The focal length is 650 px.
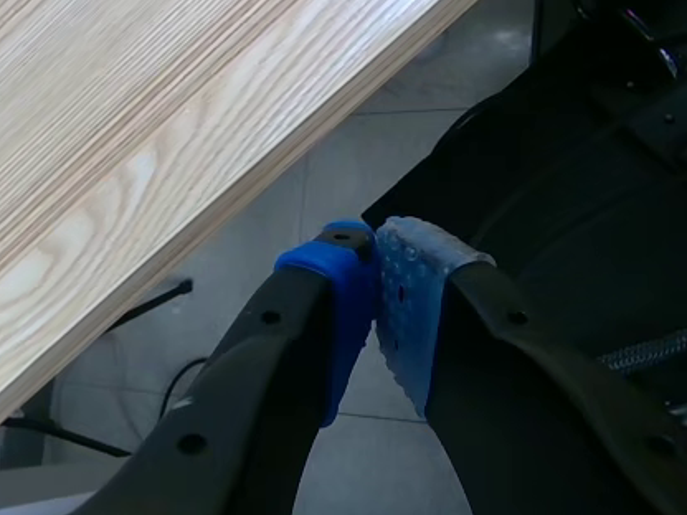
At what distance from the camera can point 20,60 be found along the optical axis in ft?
0.825

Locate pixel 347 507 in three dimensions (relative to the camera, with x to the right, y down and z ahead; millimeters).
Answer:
(5, 337, 894)

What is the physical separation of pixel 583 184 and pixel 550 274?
6.0cm

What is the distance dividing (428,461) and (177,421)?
85.0 centimetres

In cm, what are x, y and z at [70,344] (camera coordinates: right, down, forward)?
(-9.5, 3.0, 22.4)

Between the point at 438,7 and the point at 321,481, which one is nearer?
the point at 438,7

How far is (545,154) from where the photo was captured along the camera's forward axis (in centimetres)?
40.5

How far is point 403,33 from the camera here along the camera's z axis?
206mm

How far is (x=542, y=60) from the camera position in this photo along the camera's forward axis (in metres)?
0.418

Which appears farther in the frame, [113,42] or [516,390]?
[113,42]

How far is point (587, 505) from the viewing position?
0.230ft

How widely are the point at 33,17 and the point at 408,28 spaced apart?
157 mm

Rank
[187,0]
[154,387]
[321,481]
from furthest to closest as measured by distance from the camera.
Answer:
[154,387], [321,481], [187,0]

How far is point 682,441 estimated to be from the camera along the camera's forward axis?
0.068m

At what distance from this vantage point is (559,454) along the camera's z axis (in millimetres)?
75

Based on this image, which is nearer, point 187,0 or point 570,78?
point 187,0

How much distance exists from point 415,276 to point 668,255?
31.1 cm

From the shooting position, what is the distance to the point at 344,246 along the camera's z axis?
115 millimetres

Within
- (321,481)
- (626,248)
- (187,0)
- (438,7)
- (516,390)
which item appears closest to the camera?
(516,390)

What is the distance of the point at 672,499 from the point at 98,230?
0.203 m

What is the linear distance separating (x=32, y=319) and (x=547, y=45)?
0.377 metres

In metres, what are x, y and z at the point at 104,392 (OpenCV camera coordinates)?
(-0.386, 0.217, 1.050)

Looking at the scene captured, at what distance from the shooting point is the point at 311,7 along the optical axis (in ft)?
0.710
